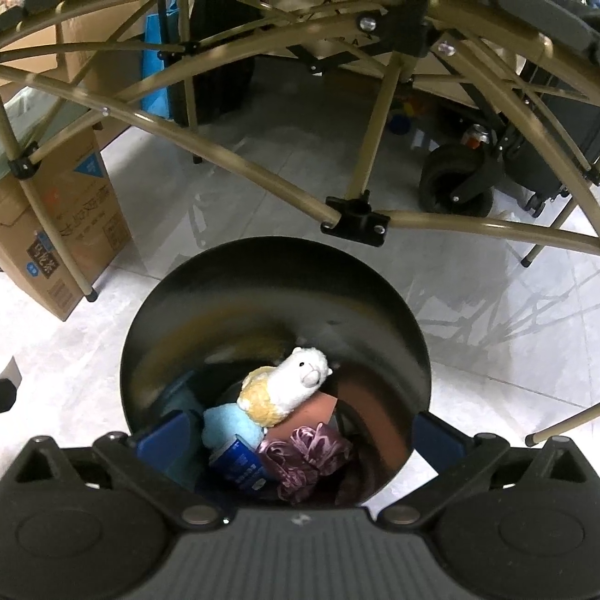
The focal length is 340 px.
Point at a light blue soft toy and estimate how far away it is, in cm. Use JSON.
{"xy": [225, 422], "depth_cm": 41.6}
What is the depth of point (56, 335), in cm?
49.9
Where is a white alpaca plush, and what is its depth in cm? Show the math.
Location: (272, 392)
Endpoints: (246, 414), (319, 350)
Size in the image = √((319 - 246)² + (414 - 350)²) = 97 px
Real size ≈ 11.5 cm
Distance = focal length · real size / size in the image = 340 · 11.5 / 97 = 40.3 cm
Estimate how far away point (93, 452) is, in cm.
7.5
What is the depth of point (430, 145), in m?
0.865
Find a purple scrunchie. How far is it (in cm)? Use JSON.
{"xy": [297, 461], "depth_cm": 37.6}
